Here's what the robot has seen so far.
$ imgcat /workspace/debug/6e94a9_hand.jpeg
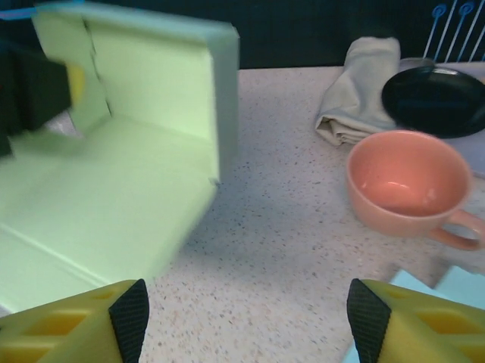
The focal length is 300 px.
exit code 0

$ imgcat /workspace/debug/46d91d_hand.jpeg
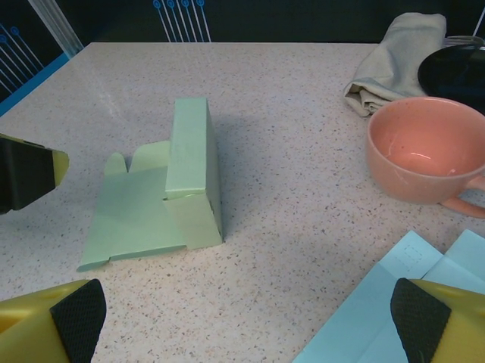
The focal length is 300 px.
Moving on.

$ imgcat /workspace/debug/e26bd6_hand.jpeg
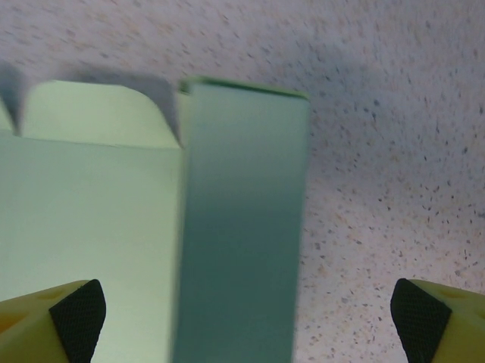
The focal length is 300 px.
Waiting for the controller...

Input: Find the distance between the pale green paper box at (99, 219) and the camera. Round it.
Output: Somewhere near 18 centimetres.
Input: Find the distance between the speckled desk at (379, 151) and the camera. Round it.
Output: About 20 centimetres.
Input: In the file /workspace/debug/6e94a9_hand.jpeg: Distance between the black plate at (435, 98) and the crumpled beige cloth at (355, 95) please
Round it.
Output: Around 12 centimetres.
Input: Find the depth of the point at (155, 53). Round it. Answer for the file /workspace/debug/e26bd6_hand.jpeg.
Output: 19 centimetres from the camera.
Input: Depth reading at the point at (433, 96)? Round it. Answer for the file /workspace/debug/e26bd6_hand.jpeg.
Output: It's roughly 21 centimetres from the lens.
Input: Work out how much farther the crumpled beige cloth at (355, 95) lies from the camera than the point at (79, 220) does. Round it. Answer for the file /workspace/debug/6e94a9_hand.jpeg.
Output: By about 21 centimetres.
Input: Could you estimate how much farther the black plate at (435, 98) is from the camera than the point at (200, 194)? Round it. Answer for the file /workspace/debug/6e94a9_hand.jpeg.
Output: The black plate at (435, 98) sits 21 centimetres further back.
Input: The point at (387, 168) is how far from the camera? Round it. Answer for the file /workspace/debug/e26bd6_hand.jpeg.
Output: I'd estimate 20 centimetres.
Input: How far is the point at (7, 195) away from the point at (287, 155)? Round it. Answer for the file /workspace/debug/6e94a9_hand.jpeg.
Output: They're about 33 centimetres apart.
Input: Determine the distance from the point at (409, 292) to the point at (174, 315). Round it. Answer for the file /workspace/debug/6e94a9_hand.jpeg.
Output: Estimated: 30 centimetres.
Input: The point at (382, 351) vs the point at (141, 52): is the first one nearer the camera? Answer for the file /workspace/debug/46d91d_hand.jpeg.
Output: Yes
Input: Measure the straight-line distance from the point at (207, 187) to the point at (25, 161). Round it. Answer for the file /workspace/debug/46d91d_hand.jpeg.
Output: Roughly 15 centimetres.
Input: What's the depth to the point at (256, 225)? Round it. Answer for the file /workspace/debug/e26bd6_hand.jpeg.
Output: It's roughly 10 centimetres from the lens.
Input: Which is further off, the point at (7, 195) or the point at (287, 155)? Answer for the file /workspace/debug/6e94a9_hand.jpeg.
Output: The point at (287, 155) sits farther back.
